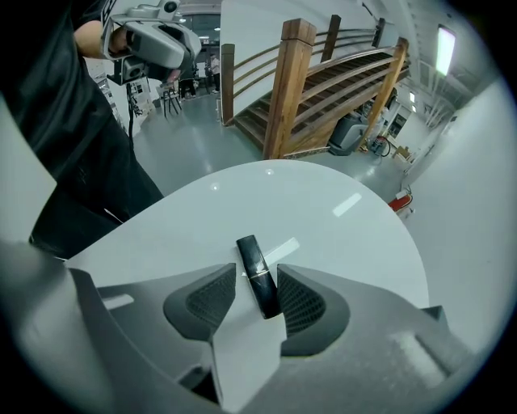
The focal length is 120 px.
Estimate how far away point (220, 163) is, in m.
1.400
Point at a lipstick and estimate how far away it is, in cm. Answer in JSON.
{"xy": [257, 278], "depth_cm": 9.8}
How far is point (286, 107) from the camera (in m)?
0.733
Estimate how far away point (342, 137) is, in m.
1.452
